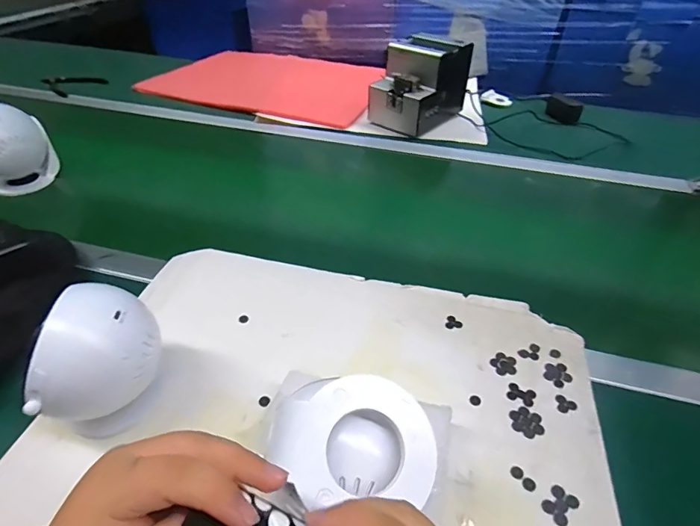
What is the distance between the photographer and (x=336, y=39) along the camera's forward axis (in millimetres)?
1155

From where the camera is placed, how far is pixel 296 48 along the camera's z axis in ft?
3.975

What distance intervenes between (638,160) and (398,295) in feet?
2.030

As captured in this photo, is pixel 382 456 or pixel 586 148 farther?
pixel 586 148

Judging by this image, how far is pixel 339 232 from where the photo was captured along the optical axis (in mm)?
1255

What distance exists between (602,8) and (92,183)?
3.777 feet

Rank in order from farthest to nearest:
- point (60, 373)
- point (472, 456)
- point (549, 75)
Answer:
point (549, 75) > point (472, 456) > point (60, 373)

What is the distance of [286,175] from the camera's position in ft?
3.773

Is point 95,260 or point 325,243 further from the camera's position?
point 325,243

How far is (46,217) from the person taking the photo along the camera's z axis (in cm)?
70.6

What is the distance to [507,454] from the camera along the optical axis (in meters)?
0.365

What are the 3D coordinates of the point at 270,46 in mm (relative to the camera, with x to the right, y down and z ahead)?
(-229, -623, 1220)

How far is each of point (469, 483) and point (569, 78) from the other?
1.105 metres

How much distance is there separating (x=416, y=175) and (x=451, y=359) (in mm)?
836

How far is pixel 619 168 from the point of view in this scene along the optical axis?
78.6 centimetres

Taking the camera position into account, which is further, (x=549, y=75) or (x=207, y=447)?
(x=549, y=75)

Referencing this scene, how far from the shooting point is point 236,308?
478 mm

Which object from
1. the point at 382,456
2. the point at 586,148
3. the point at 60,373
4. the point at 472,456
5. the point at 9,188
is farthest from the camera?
the point at 586,148

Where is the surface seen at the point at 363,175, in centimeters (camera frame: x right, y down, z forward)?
(3.9, -24.7, 120.3)

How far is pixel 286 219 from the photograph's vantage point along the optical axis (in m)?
1.164

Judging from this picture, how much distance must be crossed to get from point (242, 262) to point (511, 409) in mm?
342

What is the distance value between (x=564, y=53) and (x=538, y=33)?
8.5 cm

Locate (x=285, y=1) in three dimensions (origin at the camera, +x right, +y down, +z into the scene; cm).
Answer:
(-17.3, -70.0, 113.3)
